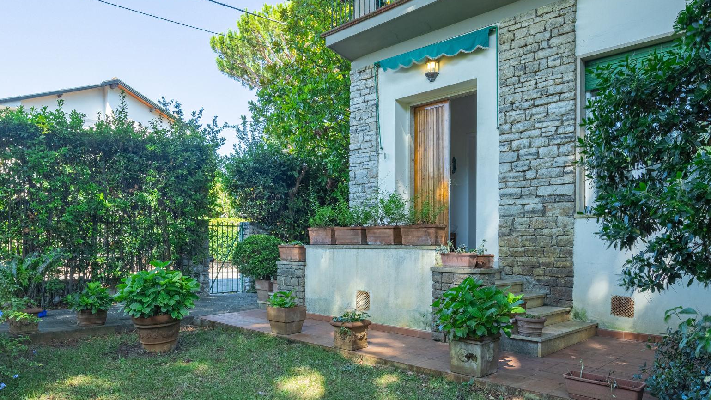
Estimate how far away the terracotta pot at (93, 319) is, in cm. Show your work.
Endpoints: (76, 318), (106, 318)
Physical span ≈ 35.4 cm
Span in pixels = 106 - 76 = 30 px
Focal length ≈ 530 px
Depth = focal length * physical span / span in pixels = 530 * 35.4 / 30 = 625.4 cm
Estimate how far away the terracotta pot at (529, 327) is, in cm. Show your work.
Endpoints: (515, 319), (546, 319)
Physical span ≈ 27.8 cm
Span in pixels = 546 - 515 = 31 px
Depth = focal length * physical span / span in pixels = 530 * 27.8 / 31 = 475.3 cm
